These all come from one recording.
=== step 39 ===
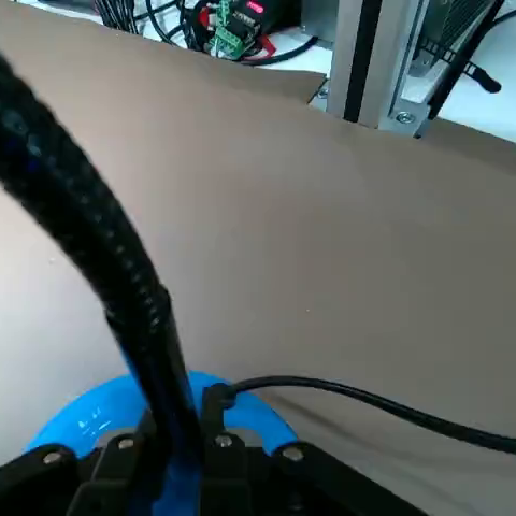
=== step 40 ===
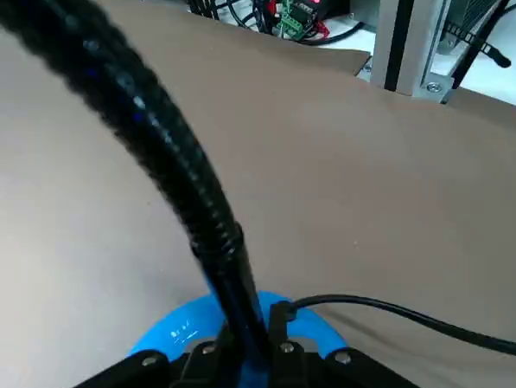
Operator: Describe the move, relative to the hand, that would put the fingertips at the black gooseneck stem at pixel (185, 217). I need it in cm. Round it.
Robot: Left 1 cm, up 6 cm, back 9 cm.
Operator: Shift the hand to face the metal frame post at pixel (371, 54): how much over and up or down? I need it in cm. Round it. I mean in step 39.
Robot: Right 10 cm, up 16 cm.
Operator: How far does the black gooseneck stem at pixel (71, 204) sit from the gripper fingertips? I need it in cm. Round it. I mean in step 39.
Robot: About 12 cm.
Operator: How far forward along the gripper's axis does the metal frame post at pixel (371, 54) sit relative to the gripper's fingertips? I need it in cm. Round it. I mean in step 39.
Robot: About 10 cm.
